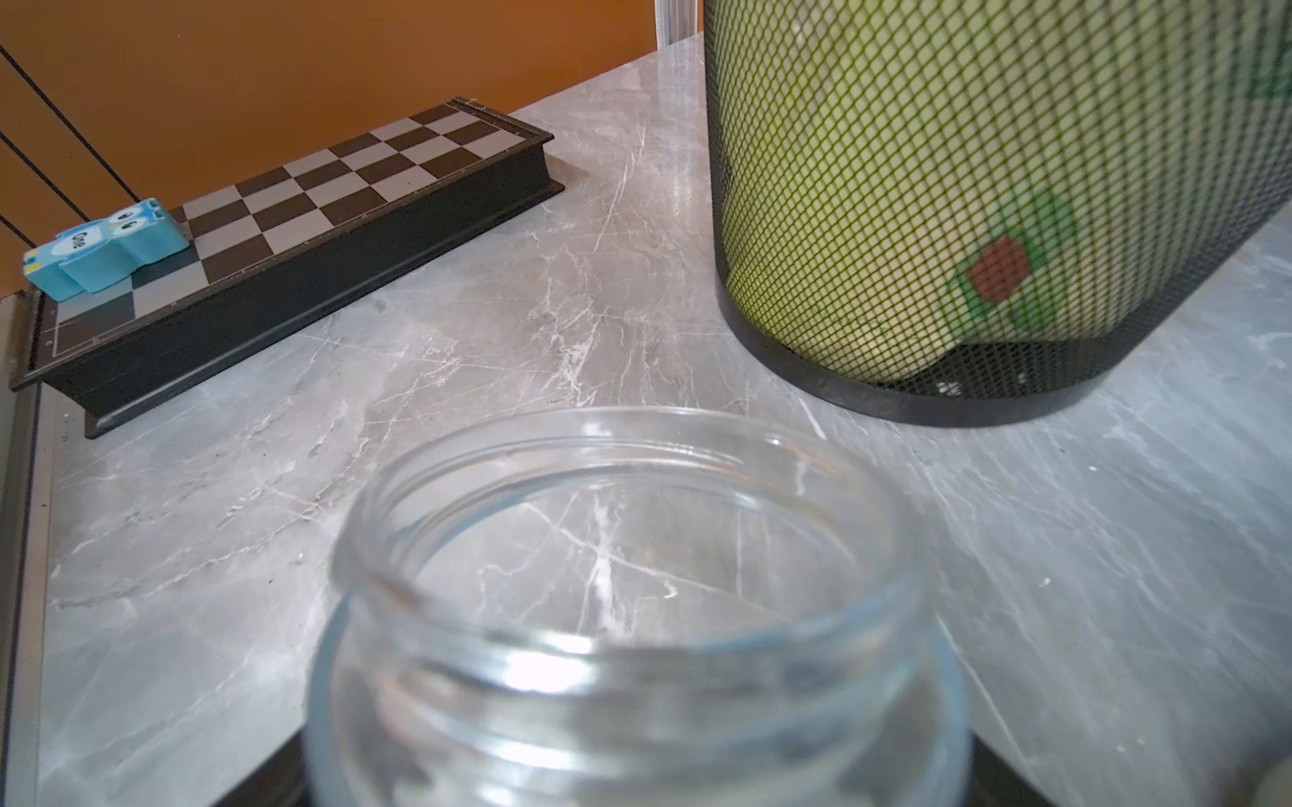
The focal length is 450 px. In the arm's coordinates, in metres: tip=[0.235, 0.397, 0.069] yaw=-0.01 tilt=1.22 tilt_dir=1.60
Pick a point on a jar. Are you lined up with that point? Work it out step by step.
Jar: at (634, 617)
Going straight down, the gripper lands at: (657, 711)
Gap right in the image ~ -0.006 m
Gap up in the image ~ 0.026 m
Image right, in the arm's axes = (cos(yaw), sin(yaw)) = (cos(-0.01), sin(-0.01)) = (1.000, -0.010)
Image up, in the arm's axes = (-sin(yaw), cos(yaw)) = (0.010, 1.000)
Move = gap right * image right + gap up * image up = -0.006 * (1.000, -0.010) + 0.026 * (0.010, 1.000) = (-0.006, 0.026) m
Target = tip + move = (0.235, 0.397) + (-0.006, 0.026) = (0.229, 0.423) m
Distance to move = sqrt((-0.006)**2 + 0.026**2) = 0.027 m
Lined up (within 0.02 m)? 0.027 >= 0.02, so no
